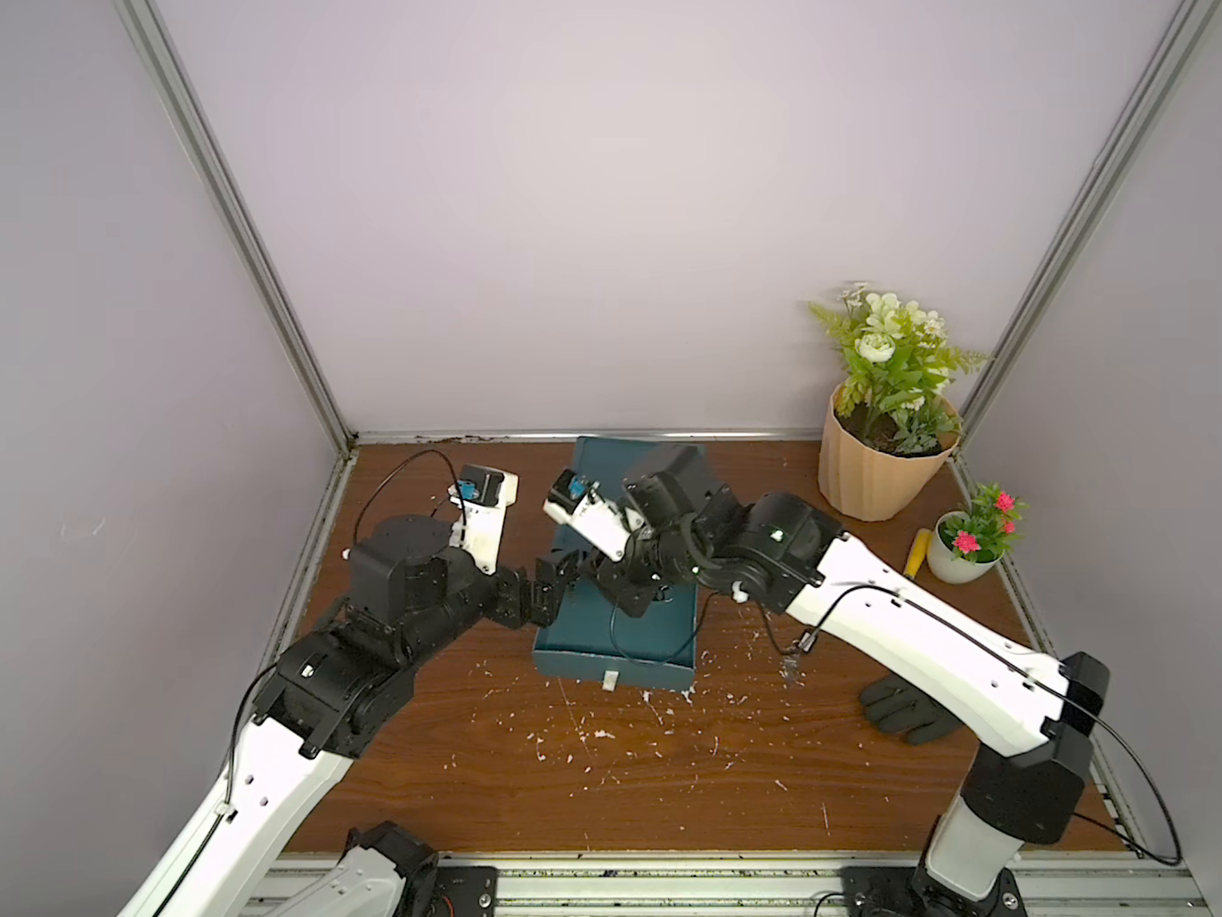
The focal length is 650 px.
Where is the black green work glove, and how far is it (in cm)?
(892, 697), 89.4 cm
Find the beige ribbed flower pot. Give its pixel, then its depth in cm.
(861, 482), 101.6 cm
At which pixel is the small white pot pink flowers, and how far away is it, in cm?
(962, 550), 93.2 cm
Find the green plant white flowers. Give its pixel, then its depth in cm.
(900, 357), 91.4 cm
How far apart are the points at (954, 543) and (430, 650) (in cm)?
77.0
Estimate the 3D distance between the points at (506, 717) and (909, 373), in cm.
74.6
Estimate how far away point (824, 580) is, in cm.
46.0
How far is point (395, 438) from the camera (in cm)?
128.4
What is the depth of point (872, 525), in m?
1.094
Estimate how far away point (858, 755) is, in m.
0.863
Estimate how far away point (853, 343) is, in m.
0.937
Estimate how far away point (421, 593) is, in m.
0.482
